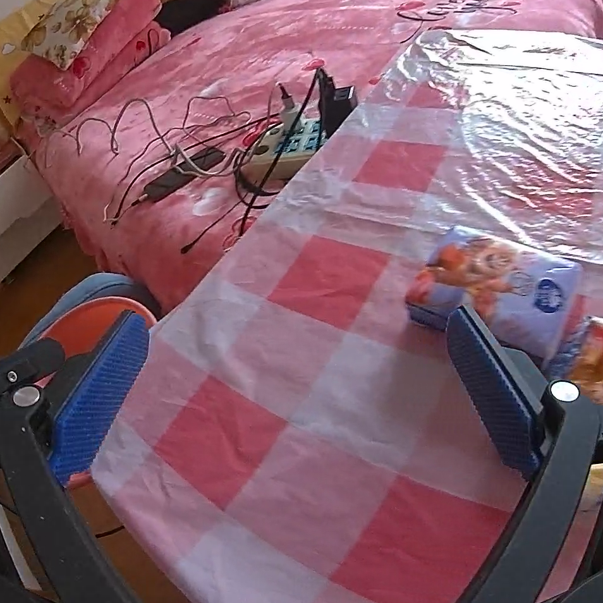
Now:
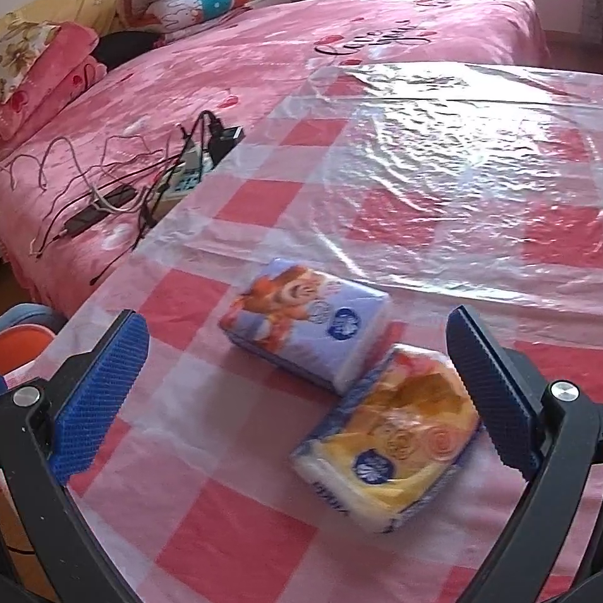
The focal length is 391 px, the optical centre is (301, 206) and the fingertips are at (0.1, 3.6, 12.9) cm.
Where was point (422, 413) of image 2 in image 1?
out of view
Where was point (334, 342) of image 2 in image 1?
[542, 316]
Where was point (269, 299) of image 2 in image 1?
[463, 270]
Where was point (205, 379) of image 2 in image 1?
[379, 362]
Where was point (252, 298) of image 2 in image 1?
[442, 269]
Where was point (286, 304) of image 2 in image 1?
[484, 275]
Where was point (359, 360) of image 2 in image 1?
[561, 334]
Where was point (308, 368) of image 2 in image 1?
[519, 345]
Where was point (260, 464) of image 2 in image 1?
[455, 454]
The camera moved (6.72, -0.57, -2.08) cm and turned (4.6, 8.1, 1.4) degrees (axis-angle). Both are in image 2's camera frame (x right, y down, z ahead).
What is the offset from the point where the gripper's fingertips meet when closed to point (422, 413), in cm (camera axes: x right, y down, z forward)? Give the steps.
Same point in image 1: out of view, so can't triangulate
Estimated depth ≈ 13.8 cm
Right of the camera ≈ 4.9 cm
Down from the camera ≈ 8.5 cm
Offset = (right, down, depth) − fingertips = (4.9, 8.5, 13.8) − (0.1, 3.6, 12.9) = (4.8, 4.9, 0.9) cm
Would closing now pinch that exact spot? no
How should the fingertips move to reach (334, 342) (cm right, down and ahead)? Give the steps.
Same point in image 1: (542, 316)
Lens distortion: too large to triangulate
Estimated depth ≈ 16.4 cm
Right of the camera ≈ 1.4 cm
Down from the camera ≈ 6.0 cm
Offset = (right, down, depth) − fingertips = (1.4, 6.0, 16.4) − (0.1, 3.6, 12.9) = (1.3, 2.4, 3.5) cm
Would closing now pinch that exact spot? no
